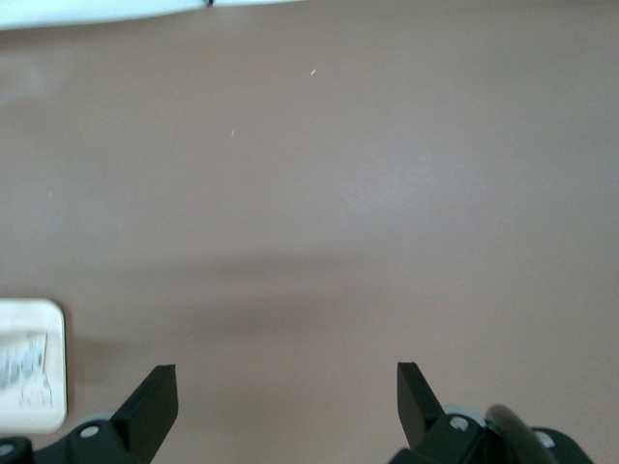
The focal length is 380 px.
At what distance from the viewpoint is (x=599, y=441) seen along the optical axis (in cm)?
56.7

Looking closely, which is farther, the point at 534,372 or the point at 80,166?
the point at 80,166

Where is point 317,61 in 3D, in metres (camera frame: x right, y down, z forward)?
(0.009, -0.267, 0.577)

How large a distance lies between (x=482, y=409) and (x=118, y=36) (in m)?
0.830

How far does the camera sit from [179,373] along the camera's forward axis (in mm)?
614

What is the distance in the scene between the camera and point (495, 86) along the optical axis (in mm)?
558

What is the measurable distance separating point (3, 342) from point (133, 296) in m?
0.242

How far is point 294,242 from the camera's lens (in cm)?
59.1

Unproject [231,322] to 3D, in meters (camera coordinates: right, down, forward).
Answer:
(-0.130, 0.144, 0.604)

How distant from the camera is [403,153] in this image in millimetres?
573

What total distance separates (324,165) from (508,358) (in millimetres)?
411

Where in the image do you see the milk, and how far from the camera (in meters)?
(24, 362), 0.626 meters

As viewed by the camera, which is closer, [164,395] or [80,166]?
[164,395]

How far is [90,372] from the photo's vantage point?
62.6cm

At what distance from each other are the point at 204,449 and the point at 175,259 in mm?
319

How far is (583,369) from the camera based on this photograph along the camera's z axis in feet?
1.853

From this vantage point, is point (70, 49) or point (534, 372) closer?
point (534, 372)

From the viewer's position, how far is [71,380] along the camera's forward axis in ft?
2.064
